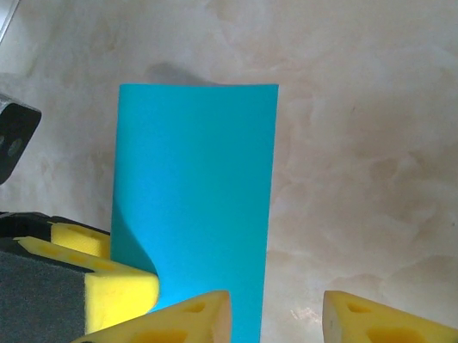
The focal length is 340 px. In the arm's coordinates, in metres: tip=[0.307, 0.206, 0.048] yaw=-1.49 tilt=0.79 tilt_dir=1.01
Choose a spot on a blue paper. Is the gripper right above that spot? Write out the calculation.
Blue paper: pixel (194, 156)
Spot straight below the gripper: (342, 275)
Offset right in the picture ≈ -0.071 m
Offset up in the picture ≈ 0.045 m
Picture right, in the arm's axes = (cos(yaw), sin(yaw)) = (cos(-1.49), sin(-1.49)) = (0.081, -0.997)
Picture up, in the arm's axes = (-sin(yaw), cos(yaw)) = (0.997, 0.081)
Move = offset right · picture right + offset up · picture up = -0.071 · (0.081, -0.997) + 0.045 · (0.997, 0.081) = (0.039, 0.074) m
Goal = tip + move = (0.307, 0.206) + (0.039, 0.074) = (0.346, 0.280) m
Length of the move = √(0.039² + 0.074²) = 0.084 m
Lined up (within 0.02 m)? 0.084 ≥ 0.02, so no
